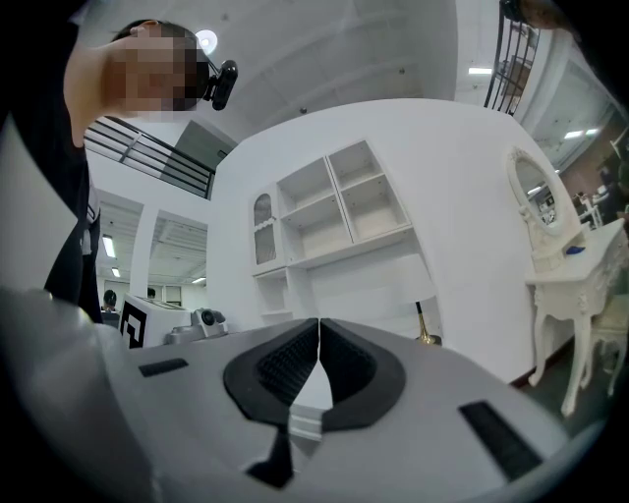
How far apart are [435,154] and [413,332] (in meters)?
1.149

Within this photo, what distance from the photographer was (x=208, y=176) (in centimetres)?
236.0

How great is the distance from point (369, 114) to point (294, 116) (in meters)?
3.588

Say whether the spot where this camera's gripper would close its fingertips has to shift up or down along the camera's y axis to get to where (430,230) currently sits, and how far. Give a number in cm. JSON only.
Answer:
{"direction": "up", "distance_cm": 15.8}

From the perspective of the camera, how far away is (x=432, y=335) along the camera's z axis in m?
0.454

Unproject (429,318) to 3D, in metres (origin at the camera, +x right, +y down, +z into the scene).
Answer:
(0.598, 0.374, 0.638)

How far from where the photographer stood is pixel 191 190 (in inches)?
82.66

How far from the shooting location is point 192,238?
2449mm

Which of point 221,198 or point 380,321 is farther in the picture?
point 221,198

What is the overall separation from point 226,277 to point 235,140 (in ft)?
12.474

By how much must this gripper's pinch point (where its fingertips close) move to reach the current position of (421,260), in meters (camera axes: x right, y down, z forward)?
(0.401, -0.007, 0.393)

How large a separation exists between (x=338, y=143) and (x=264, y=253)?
43.33 inches

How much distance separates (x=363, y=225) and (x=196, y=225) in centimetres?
249.8

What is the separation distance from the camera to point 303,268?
3.121ft

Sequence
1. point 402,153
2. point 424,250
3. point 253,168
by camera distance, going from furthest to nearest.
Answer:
point 253,168, point 402,153, point 424,250

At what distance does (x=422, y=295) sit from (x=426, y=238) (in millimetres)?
444

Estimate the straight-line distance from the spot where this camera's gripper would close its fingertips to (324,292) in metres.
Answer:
0.872

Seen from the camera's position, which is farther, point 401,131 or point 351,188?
point 401,131

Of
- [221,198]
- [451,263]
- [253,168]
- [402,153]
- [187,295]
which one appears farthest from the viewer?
[187,295]

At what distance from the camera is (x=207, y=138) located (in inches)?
122.70

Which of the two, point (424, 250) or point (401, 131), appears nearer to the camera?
point (424, 250)

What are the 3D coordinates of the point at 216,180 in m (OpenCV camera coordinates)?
(-1.831, -1.243, 2.248)

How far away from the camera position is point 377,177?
0.687 meters

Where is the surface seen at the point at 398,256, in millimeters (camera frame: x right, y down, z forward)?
(465, 47, 794)

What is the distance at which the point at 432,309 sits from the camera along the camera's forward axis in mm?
596

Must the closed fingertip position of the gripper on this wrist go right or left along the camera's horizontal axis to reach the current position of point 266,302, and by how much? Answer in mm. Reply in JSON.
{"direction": "left", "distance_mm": 333}

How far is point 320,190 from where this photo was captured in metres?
1.103
